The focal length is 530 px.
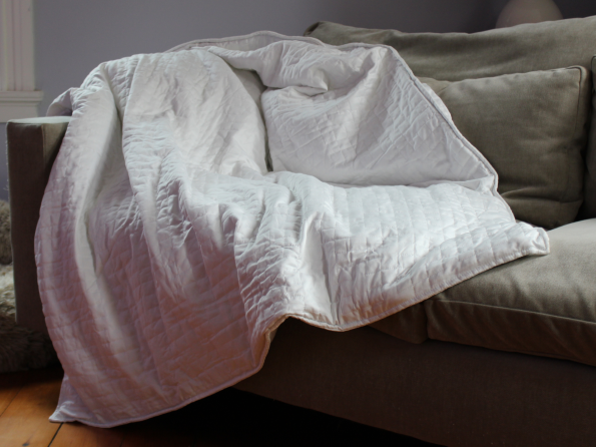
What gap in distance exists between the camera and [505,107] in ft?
3.86

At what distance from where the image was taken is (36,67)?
72.5 inches

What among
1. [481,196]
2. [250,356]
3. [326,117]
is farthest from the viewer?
[326,117]

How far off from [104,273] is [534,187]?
2.94 feet

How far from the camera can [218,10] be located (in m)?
1.86

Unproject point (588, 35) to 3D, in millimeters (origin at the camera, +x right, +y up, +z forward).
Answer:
(660, 427, 1236)

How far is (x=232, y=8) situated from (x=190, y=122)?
0.89m

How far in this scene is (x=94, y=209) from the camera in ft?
3.19

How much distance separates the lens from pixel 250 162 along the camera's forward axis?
3.80ft

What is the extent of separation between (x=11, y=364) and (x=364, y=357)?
0.81 meters

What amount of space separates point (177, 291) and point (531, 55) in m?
0.99

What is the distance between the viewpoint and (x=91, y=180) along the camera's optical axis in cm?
100

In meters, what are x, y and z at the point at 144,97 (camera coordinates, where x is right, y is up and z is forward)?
(-0.33, 0.27, 1.15)

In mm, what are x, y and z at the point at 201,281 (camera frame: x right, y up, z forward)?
(-152, -91, 839)

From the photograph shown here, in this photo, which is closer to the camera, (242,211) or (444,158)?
(242,211)

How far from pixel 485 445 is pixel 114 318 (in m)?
0.62

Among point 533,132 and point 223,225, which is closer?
point 223,225

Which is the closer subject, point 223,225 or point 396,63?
point 223,225

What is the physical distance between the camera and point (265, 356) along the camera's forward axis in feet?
2.66

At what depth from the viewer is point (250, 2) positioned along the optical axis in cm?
185

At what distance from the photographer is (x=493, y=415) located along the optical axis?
29.3 inches

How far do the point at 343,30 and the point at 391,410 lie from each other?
109 centimetres

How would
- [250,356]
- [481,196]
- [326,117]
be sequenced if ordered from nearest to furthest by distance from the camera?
1. [250,356]
2. [481,196]
3. [326,117]
